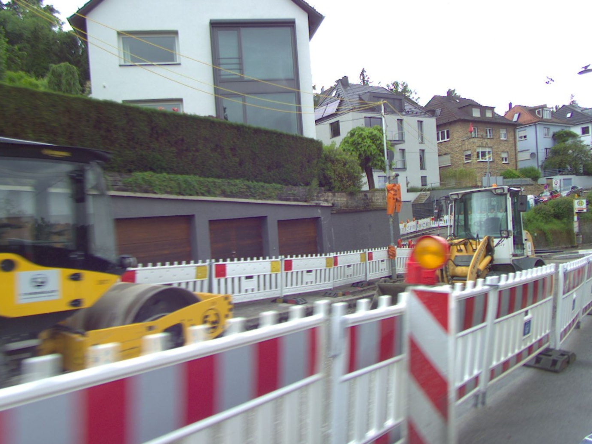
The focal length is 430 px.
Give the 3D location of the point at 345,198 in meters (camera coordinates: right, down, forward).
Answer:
(1.79, -0.84, 16.11)

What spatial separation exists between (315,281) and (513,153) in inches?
2250

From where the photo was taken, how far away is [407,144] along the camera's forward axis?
4817 cm

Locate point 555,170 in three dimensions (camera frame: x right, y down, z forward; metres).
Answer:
(37.46, -7.12, 66.04)

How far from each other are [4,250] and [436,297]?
23.6ft

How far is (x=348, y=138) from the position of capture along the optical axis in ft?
61.2

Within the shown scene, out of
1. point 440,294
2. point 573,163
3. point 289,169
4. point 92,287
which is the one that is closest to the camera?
point 92,287

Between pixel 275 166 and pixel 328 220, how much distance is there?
8.84 feet

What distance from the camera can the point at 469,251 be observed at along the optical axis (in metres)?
9.77

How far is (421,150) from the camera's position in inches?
1949

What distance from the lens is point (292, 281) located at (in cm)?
1102

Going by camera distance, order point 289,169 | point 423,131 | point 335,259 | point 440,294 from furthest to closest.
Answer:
point 423,131 → point 289,169 → point 335,259 → point 440,294

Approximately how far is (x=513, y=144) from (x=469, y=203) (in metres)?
55.6

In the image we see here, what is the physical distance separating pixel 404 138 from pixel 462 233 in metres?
39.9

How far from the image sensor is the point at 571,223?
3614 centimetres

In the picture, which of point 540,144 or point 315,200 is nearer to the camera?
point 315,200

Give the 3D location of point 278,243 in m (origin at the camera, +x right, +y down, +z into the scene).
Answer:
(-0.55, 0.61, 12.94)

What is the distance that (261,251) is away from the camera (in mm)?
12725

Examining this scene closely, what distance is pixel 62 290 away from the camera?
4248 mm

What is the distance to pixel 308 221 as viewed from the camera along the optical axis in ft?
47.4

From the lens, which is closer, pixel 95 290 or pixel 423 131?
pixel 95 290

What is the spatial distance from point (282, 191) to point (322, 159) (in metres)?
2.76

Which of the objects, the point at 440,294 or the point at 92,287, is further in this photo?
the point at 440,294
